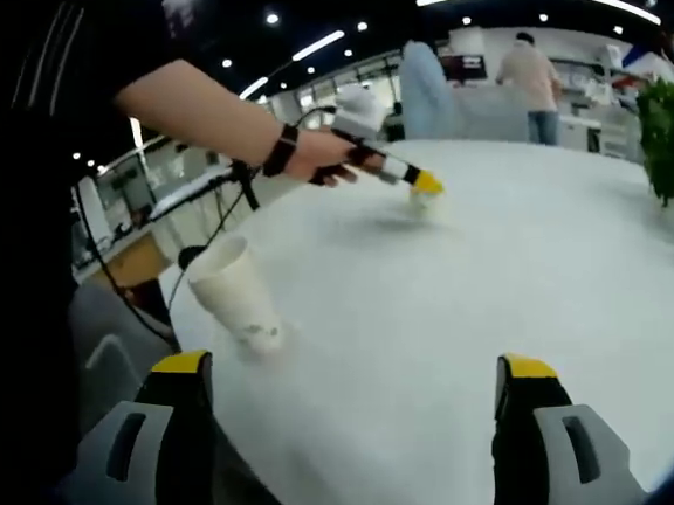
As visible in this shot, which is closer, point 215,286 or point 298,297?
point 215,286

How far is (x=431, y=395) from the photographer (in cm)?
16.1

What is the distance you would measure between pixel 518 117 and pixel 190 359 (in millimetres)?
1242

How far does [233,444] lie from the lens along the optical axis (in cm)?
15.6

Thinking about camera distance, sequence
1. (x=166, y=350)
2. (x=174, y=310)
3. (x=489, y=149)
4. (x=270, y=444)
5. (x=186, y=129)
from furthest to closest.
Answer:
(x=489, y=149)
(x=174, y=310)
(x=166, y=350)
(x=186, y=129)
(x=270, y=444)

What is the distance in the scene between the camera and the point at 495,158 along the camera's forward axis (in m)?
0.619

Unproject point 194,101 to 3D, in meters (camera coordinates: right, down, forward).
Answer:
(-0.149, -0.154, 0.190)

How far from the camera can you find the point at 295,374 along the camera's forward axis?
0.705 feet

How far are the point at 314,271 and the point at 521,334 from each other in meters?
0.277

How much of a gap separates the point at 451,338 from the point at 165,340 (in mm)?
382

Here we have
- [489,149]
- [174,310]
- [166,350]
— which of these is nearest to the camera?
[166,350]

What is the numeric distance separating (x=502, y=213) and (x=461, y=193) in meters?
0.120

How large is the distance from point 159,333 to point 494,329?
1.431 feet

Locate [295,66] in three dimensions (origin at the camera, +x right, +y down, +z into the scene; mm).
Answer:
(-1077, -4464, 4680)

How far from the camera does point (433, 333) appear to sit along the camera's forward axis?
21.2cm

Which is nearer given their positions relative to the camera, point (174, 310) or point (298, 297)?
point (298, 297)

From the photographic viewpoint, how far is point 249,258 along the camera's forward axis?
21.2 centimetres

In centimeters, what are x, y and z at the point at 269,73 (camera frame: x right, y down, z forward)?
(-157.8, -399.6, 435.4)

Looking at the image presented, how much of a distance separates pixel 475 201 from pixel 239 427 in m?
0.495

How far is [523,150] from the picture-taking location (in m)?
0.659

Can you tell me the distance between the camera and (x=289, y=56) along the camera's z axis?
395.6cm

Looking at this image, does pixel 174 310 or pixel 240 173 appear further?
pixel 240 173

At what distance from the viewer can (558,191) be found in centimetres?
35.5
